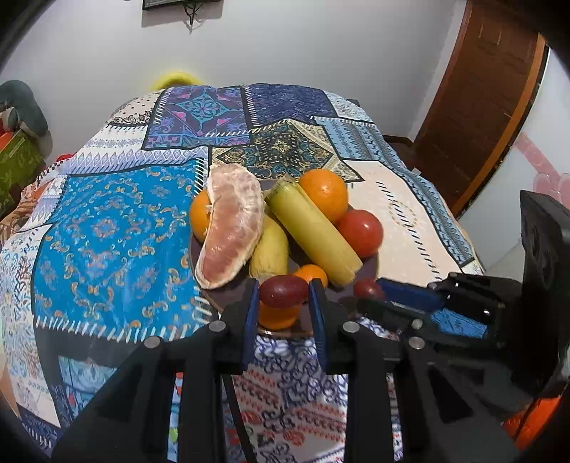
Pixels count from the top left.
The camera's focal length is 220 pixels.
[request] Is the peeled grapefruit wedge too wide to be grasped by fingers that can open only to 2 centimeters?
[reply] Yes.
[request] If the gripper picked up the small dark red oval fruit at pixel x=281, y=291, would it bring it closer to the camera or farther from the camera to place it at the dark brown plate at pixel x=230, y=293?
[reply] Farther.
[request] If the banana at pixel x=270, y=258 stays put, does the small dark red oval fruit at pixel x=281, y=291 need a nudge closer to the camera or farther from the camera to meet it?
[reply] Farther.
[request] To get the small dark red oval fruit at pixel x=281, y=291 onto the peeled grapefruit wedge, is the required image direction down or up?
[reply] Up.
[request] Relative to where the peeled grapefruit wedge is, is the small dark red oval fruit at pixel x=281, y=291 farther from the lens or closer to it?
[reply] Closer.
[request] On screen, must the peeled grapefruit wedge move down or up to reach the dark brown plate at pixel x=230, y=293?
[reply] Down.
